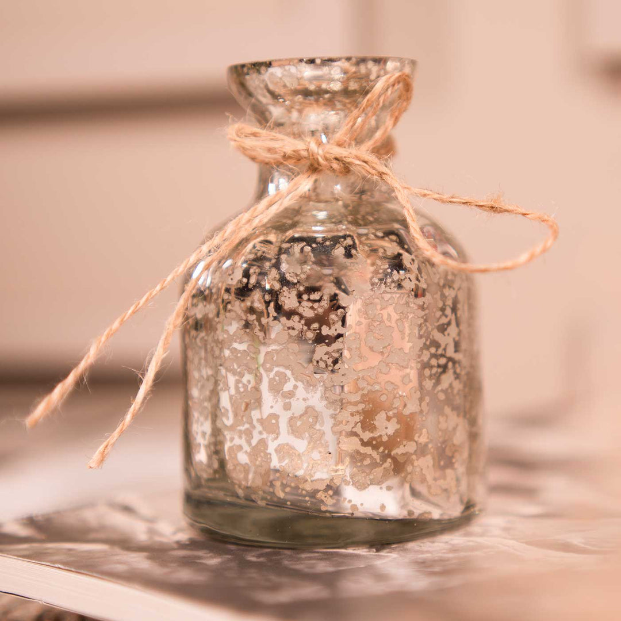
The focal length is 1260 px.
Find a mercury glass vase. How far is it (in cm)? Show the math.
Position in the image: (332, 352)
Endpoints: (317, 61), (339, 545)
Span in the image = sqrt((339 - 317)^2 + (545 - 61)^2) = 484 px
Actual span: about 10.3 cm
Depth = focal length * actual span / span in the image = 1260 * 10.3 / 484 = 26.8 cm
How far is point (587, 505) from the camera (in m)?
0.298
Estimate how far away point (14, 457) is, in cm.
34.7
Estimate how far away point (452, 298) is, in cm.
27.8
